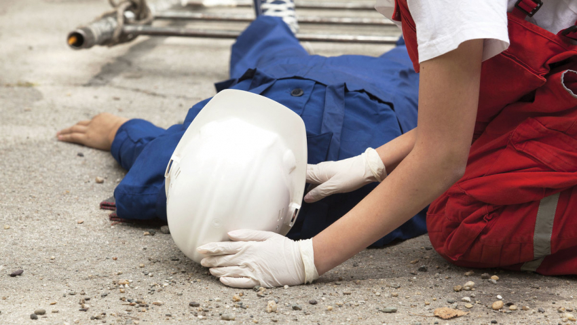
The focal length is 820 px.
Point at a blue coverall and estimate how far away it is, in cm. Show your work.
Pixel: (309, 92)
Edges: (116, 157), (417, 89)
Size in the image = √((417 − 116)² + (157 − 89)²) = 309 px
Actual size ≈ 59.6 cm
Depth = focal length × actual size ÷ size in the image = 820 × 59.6 ÷ 309 = 158.2 cm
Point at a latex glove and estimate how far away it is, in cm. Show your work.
Pixel: (260, 259)
Edges: (196, 250), (313, 263)
Size in the image = √((313 − 196)² + (263 − 250)²) = 118 px
Actual size ≈ 18.1 cm
Depth = focal length × actual size ÷ size in the image = 820 × 18.1 ÷ 118 = 125.8 cm
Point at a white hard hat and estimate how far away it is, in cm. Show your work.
Pixel: (236, 171)
Edges: (179, 247), (284, 106)
Size in the image = √((284 − 179)² + (247 − 106)²) = 176 px
Actual size ≈ 27.3 cm
Depth = focal length × actual size ÷ size in the image = 820 × 27.3 ÷ 176 = 127.2 cm
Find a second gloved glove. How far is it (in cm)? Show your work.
Pixel: (344, 175)
Edges: (305, 195), (382, 163)
Size in the image = √((382 − 305)² + (195 − 163)²) = 83 px
Actual size ≈ 14.4 cm
Depth = focal length × actual size ÷ size in the image = 820 × 14.4 ÷ 83 = 142.3 cm
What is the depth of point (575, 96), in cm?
120.4
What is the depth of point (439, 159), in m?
1.163
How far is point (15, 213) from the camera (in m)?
1.507
